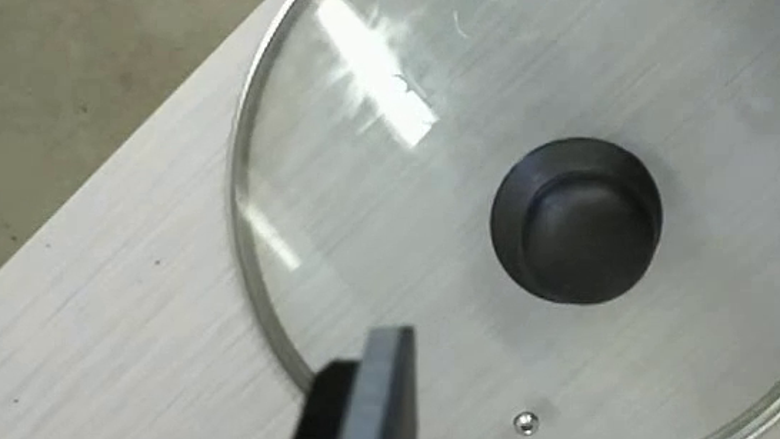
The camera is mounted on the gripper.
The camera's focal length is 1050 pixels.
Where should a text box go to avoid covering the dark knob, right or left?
left
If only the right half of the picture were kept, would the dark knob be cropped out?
no
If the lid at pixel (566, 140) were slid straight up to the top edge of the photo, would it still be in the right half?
yes
